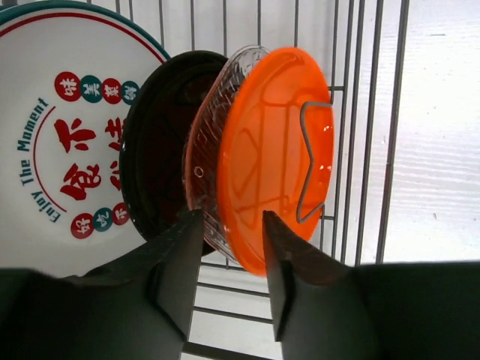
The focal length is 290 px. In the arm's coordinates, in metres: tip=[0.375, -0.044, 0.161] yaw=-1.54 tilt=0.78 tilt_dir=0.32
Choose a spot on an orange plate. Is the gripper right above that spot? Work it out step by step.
Orange plate: pixel (264, 160)
Going straight down, the gripper lands at: (230, 216)
Gap right in the picture ≈ 0.012 m
Gap up in the picture ≈ 0.027 m
Picture right, in the arm's axes = (cos(yaw), sin(yaw)) = (cos(-1.54), sin(-1.54)) = (0.031, -1.000)
Picture up, in the arm's axes = (-sin(yaw), cos(yaw)) = (1.000, 0.031)
Move = gap right * picture right + gap up * picture up = 0.012 * (0.031, -1.000) + 0.027 * (1.000, 0.031) = (0.027, -0.011) m
Goal = tip + move = (0.375, -0.044) + (0.027, -0.011) = (0.402, -0.055) m
Length of the move = sqrt(0.027^2 + (-0.011)^2) = 0.029 m
Lined up (within 0.02 m)? 0.029 >= 0.02, so no
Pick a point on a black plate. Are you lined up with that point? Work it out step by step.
Black plate: pixel (170, 97)
Going straight down, the gripper lands at: (230, 216)
Gap right in the picture ≈ -0.049 m
Gap up in the picture ≈ 0.066 m
Picture right, in the arm's axes = (cos(yaw), sin(yaw)) = (cos(-1.54), sin(-1.54)) = (0.031, -1.000)
Picture up, in the arm's axes = (-sin(yaw), cos(yaw)) = (1.000, 0.031)
Move = gap right * picture right + gap up * picture up = -0.049 * (0.031, -1.000) + 0.066 * (1.000, 0.031) = (0.064, 0.051) m
Goal = tip + move = (0.375, -0.044) + (0.064, 0.051) = (0.439, 0.007) m
Length of the move = sqrt(0.064^2 + 0.051^2) = 0.082 m
Lined up (within 0.02 m)? 0.082 >= 0.02, so no
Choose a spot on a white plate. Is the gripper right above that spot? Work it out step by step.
White plate: pixel (76, 61)
Going straight down, the gripper lands at: (230, 216)
Gap right in the picture ≈ -0.109 m
Gap up in the picture ≈ 0.088 m
Picture right, in the arm's axes = (cos(yaw), sin(yaw)) = (cos(-1.54), sin(-1.54)) = (0.031, -1.000)
Picture up, in the arm's axes = (-sin(yaw), cos(yaw)) = (1.000, 0.031)
Move = gap right * picture right + gap up * picture up = -0.109 * (0.031, -1.000) + 0.088 * (1.000, 0.031) = (0.085, 0.112) m
Goal = tip + move = (0.375, -0.044) + (0.085, 0.112) = (0.460, 0.068) m
Length of the move = sqrt(0.085^2 + 0.112^2) = 0.141 m
Lined up (within 0.02 m)? 0.141 >= 0.02, so no
